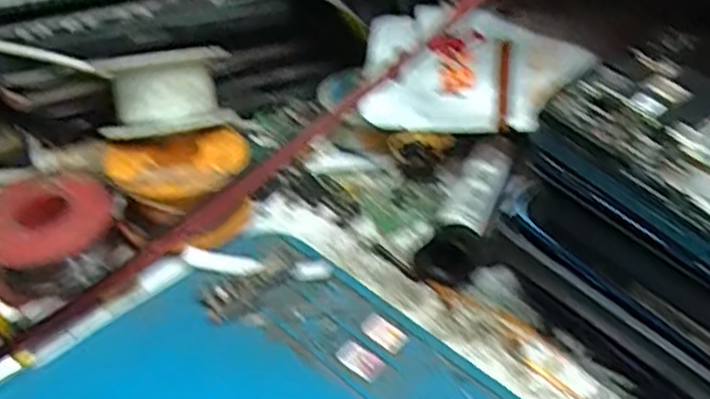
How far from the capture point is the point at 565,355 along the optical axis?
0.778 feet

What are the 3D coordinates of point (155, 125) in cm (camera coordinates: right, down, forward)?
(-7.7, -2.9, 27.6)

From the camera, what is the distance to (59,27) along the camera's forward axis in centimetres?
31.5

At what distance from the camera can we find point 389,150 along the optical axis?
31.8 cm

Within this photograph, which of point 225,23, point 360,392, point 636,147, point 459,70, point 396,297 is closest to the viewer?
point 636,147

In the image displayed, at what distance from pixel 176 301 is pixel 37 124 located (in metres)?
0.109

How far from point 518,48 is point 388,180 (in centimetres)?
7.7

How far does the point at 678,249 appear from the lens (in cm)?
18.1

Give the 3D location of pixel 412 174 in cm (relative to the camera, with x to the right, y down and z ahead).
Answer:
(2.5, -1.1, 31.0)

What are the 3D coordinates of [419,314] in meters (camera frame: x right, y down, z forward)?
(0.023, 0.041, 0.253)

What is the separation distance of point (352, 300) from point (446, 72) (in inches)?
3.95

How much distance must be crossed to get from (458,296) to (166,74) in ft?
0.458

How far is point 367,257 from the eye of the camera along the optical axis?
277mm

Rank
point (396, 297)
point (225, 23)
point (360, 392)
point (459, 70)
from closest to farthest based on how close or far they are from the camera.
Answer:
point (360, 392), point (396, 297), point (459, 70), point (225, 23)

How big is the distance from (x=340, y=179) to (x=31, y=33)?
0.493ft

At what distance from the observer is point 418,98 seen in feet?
0.929

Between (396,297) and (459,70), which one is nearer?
(396,297)

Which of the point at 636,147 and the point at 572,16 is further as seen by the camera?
the point at 572,16

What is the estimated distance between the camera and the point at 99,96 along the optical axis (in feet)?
1.007

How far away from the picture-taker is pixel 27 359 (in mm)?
239

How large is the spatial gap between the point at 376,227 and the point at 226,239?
0.197ft

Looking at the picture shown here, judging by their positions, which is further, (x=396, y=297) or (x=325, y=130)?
(x=325, y=130)

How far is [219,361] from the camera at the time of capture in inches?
9.34
